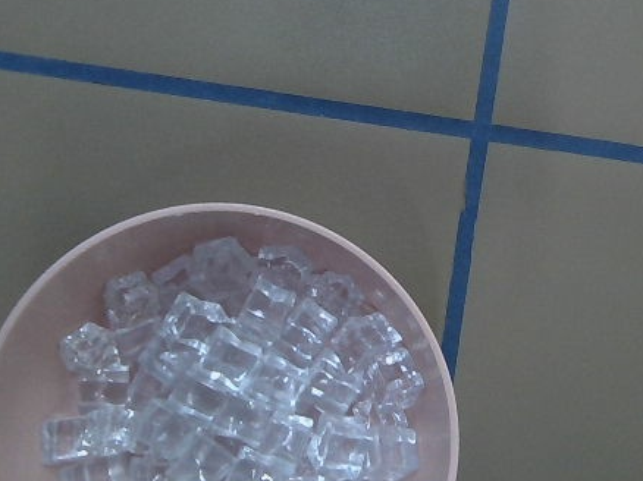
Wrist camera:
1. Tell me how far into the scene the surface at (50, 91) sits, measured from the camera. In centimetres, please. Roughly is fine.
39 cm
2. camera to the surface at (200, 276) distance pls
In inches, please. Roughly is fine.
13 in
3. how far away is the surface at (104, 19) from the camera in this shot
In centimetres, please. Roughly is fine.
39 cm
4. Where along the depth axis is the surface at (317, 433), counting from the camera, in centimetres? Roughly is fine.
33 cm
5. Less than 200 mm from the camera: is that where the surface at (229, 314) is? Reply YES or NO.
NO
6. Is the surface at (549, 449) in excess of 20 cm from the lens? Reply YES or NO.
YES
